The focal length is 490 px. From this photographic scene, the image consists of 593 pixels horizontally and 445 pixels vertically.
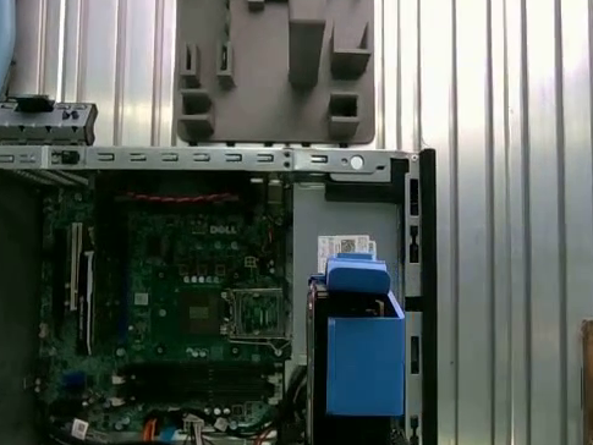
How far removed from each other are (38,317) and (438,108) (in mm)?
465

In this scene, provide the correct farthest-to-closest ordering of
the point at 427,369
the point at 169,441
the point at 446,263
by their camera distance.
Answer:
the point at 446,263 → the point at 169,441 → the point at 427,369

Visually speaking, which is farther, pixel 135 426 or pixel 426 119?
pixel 426 119

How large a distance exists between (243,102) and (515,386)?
0.416m

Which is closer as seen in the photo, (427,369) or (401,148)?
(427,369)

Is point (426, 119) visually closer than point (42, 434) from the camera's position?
No

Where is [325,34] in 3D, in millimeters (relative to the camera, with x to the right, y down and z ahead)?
(32, -199, 524)

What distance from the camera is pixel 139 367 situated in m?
0.474

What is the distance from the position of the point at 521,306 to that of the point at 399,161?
0.265 metres

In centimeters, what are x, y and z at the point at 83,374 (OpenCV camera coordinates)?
(-20.9, 15.0, 47.5)

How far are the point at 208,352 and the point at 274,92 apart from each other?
10.87 inches

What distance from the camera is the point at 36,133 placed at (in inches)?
15.16

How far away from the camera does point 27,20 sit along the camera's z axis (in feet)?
1.742

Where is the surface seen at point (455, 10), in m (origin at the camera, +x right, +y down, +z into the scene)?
(0.175, -0.233, 0.535)

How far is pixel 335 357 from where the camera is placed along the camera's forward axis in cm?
12.1

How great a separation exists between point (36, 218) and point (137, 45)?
0.681 ft

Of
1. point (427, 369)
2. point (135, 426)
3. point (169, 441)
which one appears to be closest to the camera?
point (427, 369)

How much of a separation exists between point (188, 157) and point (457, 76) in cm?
33.1

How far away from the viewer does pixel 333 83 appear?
1.702 ft

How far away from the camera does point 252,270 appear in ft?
1.593

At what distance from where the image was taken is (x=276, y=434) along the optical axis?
18.31 inches

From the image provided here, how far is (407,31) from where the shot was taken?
0.532 metres

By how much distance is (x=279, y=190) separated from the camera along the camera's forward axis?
46.6 centimetres
